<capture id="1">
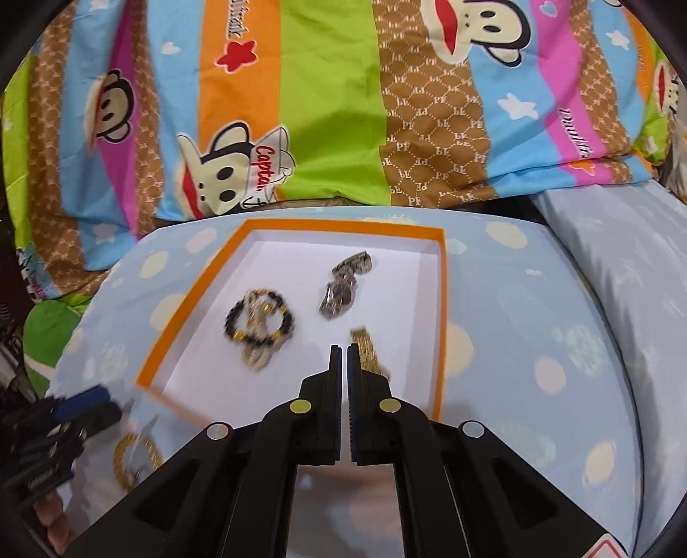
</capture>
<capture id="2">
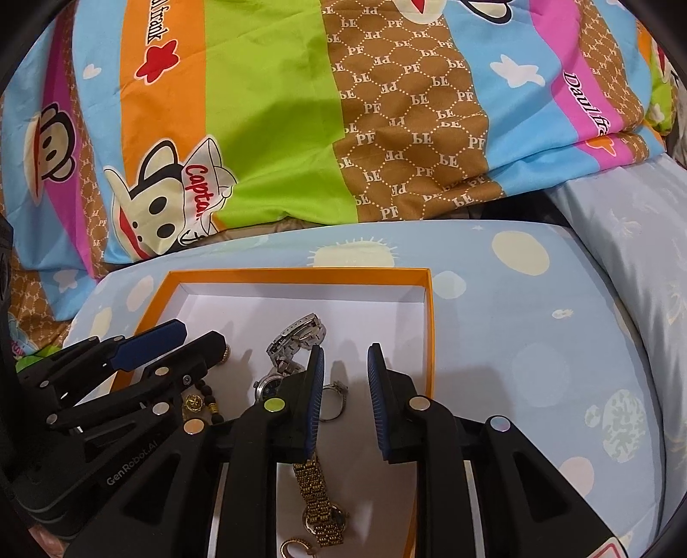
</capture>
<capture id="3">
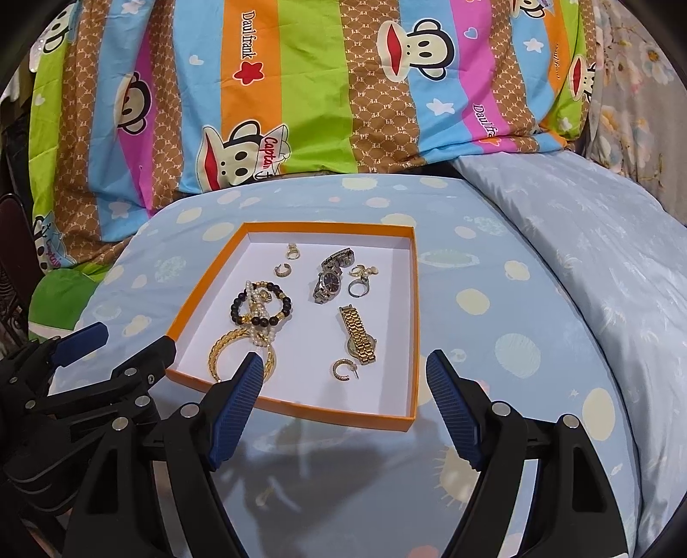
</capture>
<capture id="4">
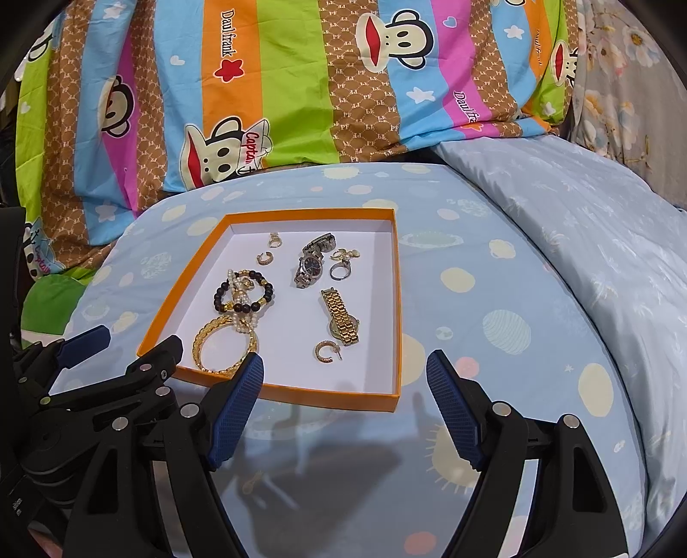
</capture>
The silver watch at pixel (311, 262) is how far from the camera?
The depth is 10.0 in.
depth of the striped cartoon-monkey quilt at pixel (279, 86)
About 17.1 in.
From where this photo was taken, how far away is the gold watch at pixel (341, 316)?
I'd say 8.4 in.
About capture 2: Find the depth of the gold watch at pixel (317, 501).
The gold watch at pixel (317, 501) sits about 3.8 in away.
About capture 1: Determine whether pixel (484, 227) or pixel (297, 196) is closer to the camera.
Pixel (484, 227) is closer.
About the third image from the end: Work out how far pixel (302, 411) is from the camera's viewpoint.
3.0 in or so.
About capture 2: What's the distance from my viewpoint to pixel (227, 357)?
Roughly 6.5 in.
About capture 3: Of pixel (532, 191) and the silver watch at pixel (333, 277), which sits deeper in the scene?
Pixel (532, 191), it's more distant.
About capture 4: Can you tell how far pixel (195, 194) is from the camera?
Close to 17.3 in.
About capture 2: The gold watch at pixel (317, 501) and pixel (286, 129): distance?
~11.7 in
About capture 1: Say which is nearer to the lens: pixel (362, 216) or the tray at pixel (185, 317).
The tray at pixel (185, 317) is nearer.
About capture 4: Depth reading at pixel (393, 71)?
That's 17.8 in.
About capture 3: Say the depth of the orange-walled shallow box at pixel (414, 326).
8.5 in, roughly.
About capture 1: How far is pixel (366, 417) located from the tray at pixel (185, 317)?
Straight line: 7.5 in.
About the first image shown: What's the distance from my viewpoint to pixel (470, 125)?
Depth: 11.1 in.
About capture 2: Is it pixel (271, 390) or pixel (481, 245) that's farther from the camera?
Pixel (481, 245) lies farther out.
